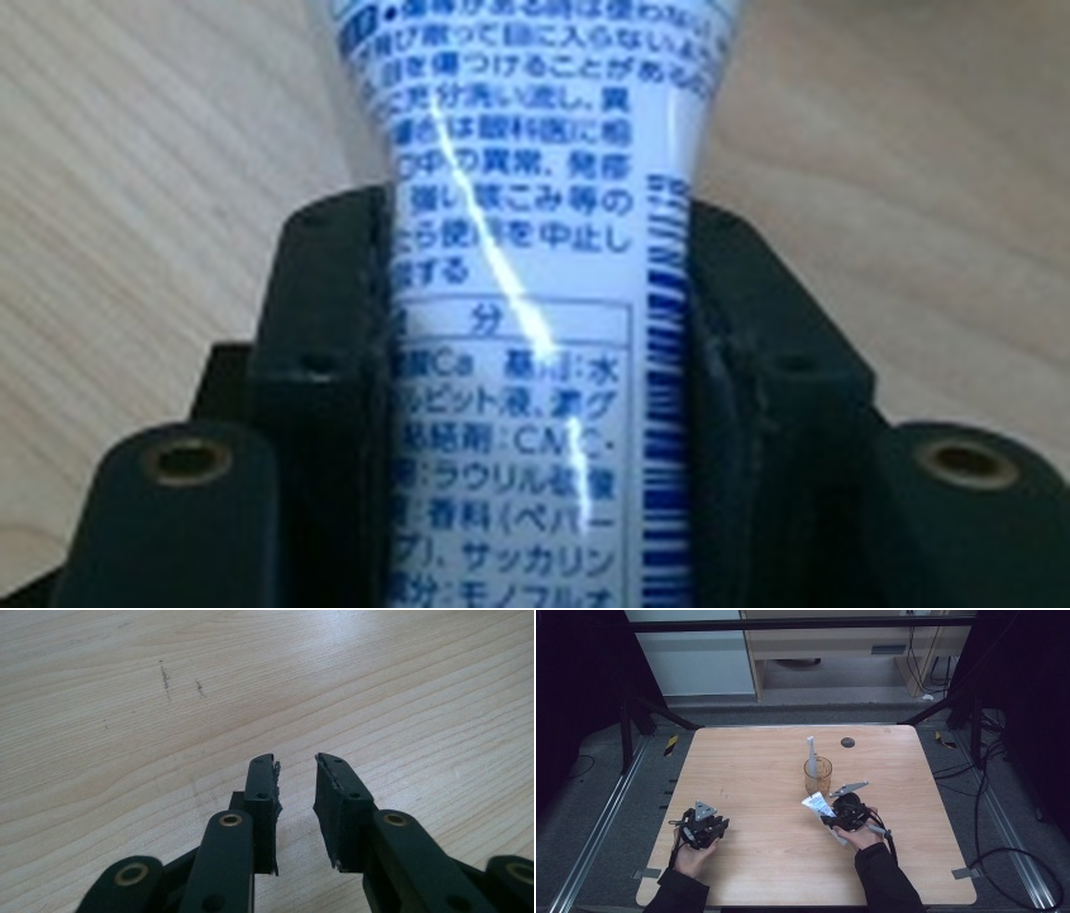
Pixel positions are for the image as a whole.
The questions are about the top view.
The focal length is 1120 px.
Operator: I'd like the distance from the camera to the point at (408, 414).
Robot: Roughly 3.3 inches
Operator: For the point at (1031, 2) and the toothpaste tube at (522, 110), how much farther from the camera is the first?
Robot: Roughly 3.8 inches
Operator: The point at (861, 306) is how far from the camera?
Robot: Roughly 6.7 inches
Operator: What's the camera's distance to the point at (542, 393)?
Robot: Roughly 3.3 inches
